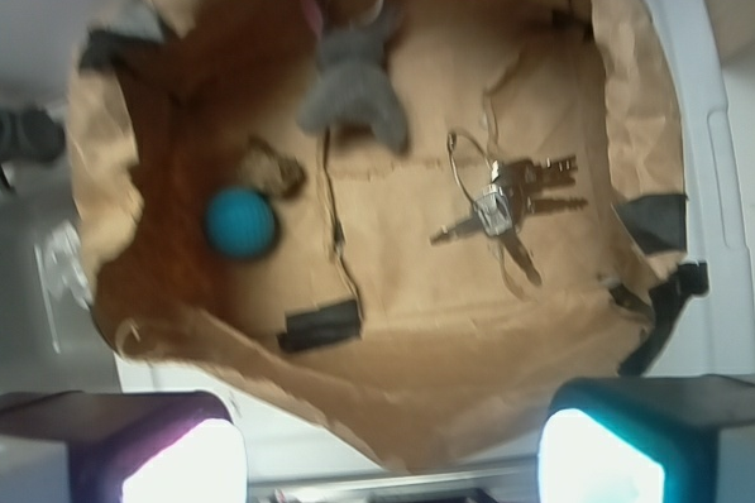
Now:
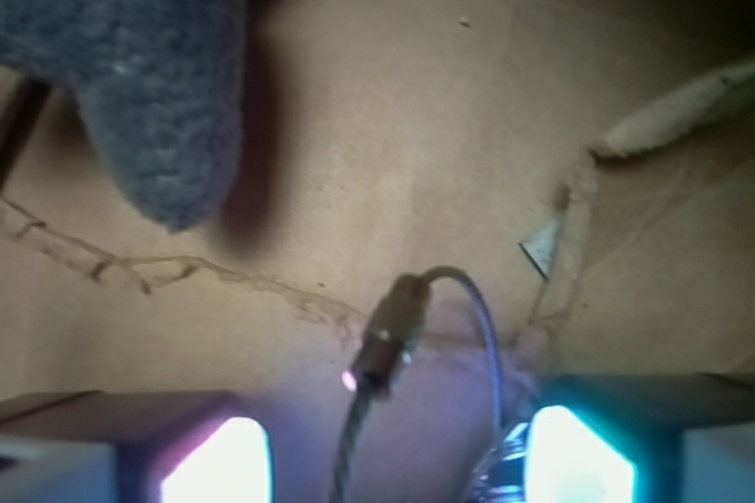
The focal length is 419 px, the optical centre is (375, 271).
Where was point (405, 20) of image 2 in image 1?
[424, 75]
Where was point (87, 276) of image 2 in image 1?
[366, 180]
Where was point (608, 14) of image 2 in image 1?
[480, 49]
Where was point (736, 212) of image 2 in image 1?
[535, 88]
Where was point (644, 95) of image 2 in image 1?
[498, 67]
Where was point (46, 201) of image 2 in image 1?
[345, 164]
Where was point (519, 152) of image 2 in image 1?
[469, 98]
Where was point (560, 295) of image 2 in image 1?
[493, 131]
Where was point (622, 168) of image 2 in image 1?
[497, 91]
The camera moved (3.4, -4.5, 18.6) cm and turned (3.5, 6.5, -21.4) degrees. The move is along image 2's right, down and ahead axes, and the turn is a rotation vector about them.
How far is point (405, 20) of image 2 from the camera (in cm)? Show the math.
Same point in image 1: (424, 75)
Lens distortion: small
Without the rotation = (424, 75) rotated by (-3.5, -6.5, 21.4) degrees = (437, 129)
Shift in y = 129 - 20 = 109 px
Pixels from centre = 129 - 271 = -142 px
Depth = (focal length * move down - pixels from centre * move ahead) / shift = (419 * (-4.5) - (-142) * 18.6) / 109 = (-1885.5 - (-2641.2)) / 109 = 755.7 / 109 = 6.9 cm
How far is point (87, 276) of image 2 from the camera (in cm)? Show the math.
Same point in image 1: (366, 180)
Lens distortion: too large to triangulate
Depth ≈ 7.0 cm
